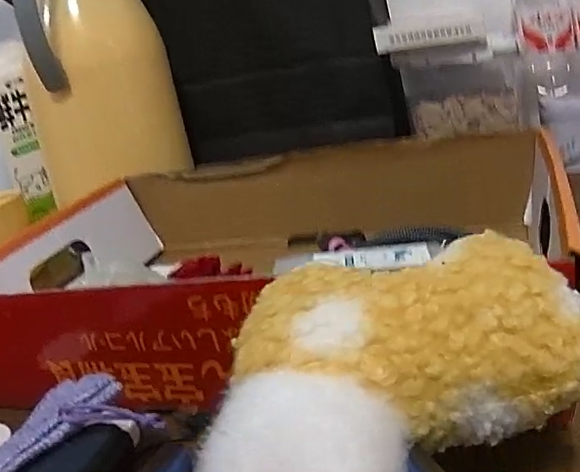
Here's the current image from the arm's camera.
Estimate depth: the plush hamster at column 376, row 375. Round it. 13 centimeters
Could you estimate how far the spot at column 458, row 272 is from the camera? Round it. 15 centimeters
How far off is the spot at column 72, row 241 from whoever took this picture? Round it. 43 centimeters
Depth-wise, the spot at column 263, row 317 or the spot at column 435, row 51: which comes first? the spot at column 263, row 317
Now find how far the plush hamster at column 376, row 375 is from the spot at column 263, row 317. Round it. 3 centimeters
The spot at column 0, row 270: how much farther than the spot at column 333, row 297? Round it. 22 centimeters
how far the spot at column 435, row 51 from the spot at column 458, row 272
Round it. 43 centimeters
